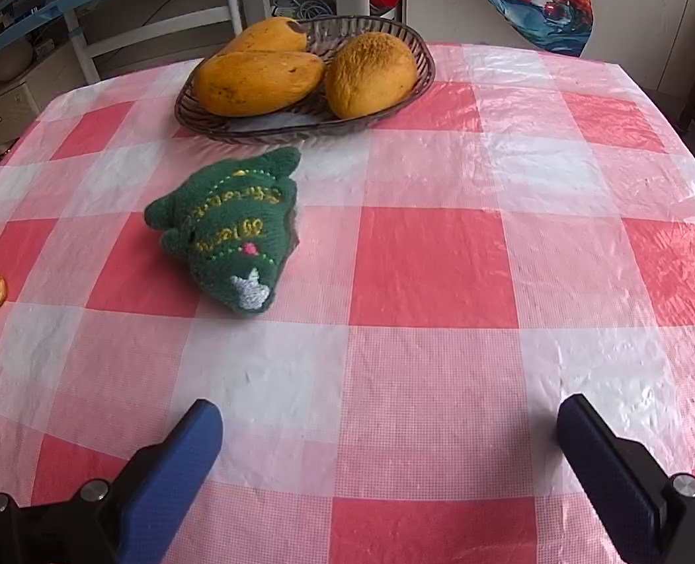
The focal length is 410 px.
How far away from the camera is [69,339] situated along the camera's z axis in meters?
0.135

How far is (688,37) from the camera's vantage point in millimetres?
679

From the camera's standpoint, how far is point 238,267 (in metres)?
0.123

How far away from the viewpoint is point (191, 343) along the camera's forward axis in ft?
0.428

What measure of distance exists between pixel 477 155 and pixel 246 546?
17.6cm

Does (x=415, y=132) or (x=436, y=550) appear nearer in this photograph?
(x=436, y=550)

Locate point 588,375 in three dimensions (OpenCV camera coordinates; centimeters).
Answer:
(7.5, 2.9, 10.9)

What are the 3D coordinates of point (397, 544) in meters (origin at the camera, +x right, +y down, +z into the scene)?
(0.011, 0.068, 0.089)

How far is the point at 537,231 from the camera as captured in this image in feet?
0.473

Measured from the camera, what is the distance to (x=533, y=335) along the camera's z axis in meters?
0.120

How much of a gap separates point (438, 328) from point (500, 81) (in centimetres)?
17.4

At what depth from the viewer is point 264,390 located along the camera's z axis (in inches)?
4.67

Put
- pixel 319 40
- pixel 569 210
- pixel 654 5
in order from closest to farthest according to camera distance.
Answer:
1. pixel 569 210
2. pixel 319 40
3. pixel 654 5

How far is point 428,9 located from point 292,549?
1069 mm

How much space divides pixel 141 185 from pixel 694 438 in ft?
0.840

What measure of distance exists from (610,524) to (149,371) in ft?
0.463

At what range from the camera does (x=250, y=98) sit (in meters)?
0.183

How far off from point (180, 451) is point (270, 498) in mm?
30

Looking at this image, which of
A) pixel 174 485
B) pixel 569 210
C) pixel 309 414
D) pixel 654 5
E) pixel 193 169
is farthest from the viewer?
pixel 654 5

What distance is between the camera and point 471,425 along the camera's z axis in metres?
0.106

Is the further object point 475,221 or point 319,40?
point 319,40

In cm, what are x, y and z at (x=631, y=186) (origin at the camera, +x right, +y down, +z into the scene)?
(13.3, -4.7, 15.5)

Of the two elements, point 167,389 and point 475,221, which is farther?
point 475,221
